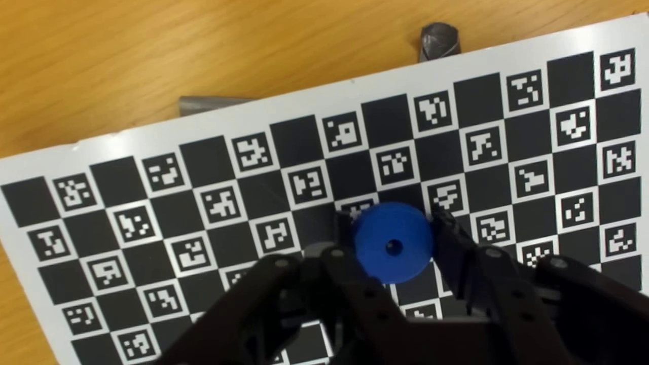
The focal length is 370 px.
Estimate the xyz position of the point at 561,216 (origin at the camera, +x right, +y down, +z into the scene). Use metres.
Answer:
(0.110, 0.015, 0.174)

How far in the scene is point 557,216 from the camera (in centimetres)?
17.4

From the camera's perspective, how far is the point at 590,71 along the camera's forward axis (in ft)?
0.52

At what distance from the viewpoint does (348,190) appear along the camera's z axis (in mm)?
167

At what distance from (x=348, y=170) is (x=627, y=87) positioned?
0.410 ft

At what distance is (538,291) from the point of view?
11.4cm

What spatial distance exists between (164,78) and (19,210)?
3.36 inches

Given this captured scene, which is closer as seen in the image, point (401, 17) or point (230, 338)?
point (230, 338)

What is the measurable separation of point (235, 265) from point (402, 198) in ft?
0.27

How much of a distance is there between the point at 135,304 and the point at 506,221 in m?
0.18

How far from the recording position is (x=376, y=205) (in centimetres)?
16.4

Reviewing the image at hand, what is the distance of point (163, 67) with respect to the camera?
17.1 centimetres

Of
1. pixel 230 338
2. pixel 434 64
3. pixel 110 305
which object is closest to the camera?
pixel 230 338

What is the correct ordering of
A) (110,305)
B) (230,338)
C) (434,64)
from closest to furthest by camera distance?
(230,338)
(434,64)
(110,305)

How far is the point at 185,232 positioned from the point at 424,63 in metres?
0.13

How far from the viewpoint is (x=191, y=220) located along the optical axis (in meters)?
0.17

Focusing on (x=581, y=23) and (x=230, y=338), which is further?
(x=581, y=23)

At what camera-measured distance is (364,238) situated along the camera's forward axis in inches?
6.36

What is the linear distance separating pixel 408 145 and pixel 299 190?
0.171 feet

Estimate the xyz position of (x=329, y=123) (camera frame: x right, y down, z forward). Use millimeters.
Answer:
(1, -26, 160)

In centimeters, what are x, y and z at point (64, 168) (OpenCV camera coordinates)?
(-11.3, -0.7, 16.0)

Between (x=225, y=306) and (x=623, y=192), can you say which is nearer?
(x=225, y=306)

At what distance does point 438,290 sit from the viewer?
181 mm
